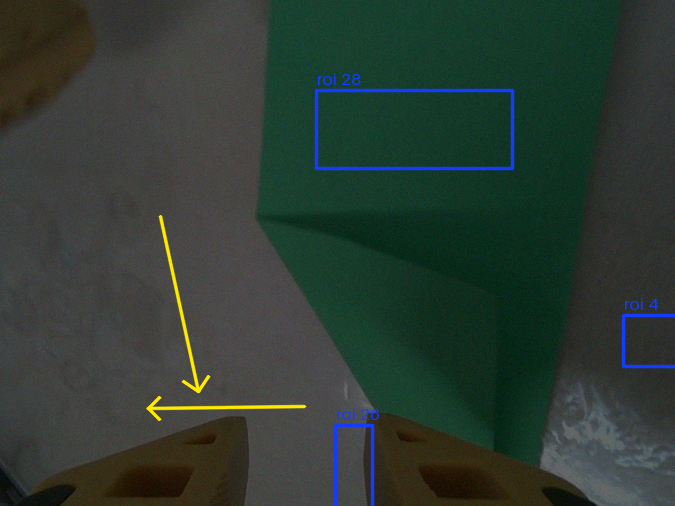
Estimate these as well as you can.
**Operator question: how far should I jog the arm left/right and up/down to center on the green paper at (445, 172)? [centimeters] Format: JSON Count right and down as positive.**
{"right_cm": 3.7, "down_cm": -4.2}

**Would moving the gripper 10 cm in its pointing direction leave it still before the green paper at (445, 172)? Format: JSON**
{"value": false}

